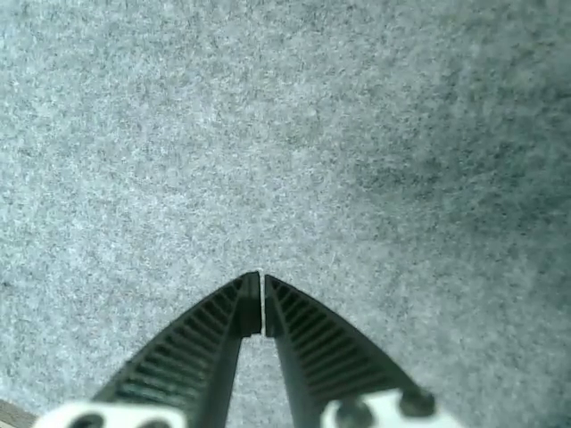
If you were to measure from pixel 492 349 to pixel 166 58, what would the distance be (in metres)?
0.20

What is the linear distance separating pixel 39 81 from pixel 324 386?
0.732 feet

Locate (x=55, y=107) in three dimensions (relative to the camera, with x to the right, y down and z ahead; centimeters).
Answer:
(-12.3, -5.8, 21.9)

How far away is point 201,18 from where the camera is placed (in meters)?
0.19

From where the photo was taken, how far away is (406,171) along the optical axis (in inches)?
7.06

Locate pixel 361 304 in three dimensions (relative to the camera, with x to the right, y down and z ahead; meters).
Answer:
(0.037, 0.043, 0.191)

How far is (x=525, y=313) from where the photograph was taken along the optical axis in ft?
0.57

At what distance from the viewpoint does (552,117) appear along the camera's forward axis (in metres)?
0.16

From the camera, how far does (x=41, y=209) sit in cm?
22.9

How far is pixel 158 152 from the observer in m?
0.21

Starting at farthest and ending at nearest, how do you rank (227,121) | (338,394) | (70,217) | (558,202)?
(70,217) → (227,121) → (558,202) → (338,394)

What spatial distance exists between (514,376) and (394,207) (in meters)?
0.09

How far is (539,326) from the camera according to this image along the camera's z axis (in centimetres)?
17.4

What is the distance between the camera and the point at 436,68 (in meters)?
0.17

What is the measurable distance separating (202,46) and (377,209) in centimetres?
11.4

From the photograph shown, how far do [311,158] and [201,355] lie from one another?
11.7 cm

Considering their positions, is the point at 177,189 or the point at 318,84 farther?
the point at 177,189

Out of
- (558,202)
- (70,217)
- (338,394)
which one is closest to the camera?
(338,394)

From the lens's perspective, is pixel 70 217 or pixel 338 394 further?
pixel 70 217

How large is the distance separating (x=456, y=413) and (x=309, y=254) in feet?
0.32

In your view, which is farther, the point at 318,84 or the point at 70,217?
the point at 70,217

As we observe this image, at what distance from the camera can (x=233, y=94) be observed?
0.637ft

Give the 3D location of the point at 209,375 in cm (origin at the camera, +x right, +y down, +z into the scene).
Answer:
(-1.6, 3.4, 8.6)
